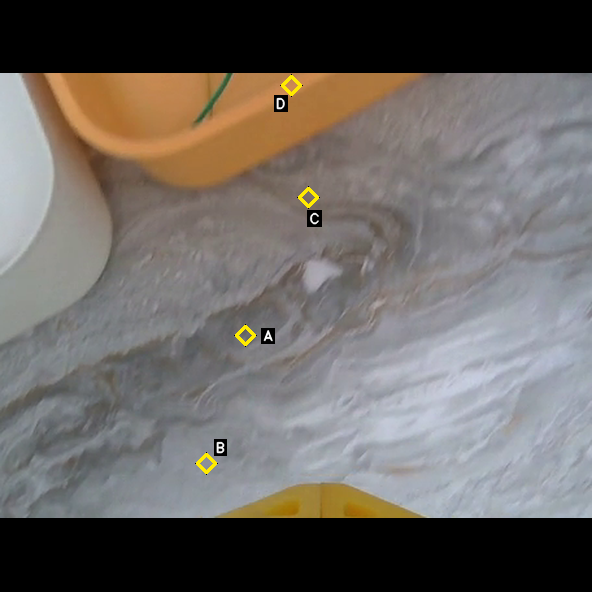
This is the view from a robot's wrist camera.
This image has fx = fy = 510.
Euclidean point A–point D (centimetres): 12.9
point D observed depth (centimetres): 24.0
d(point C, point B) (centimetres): 15.9
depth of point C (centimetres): 29.8
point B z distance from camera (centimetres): 26.9
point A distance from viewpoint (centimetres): 28.3
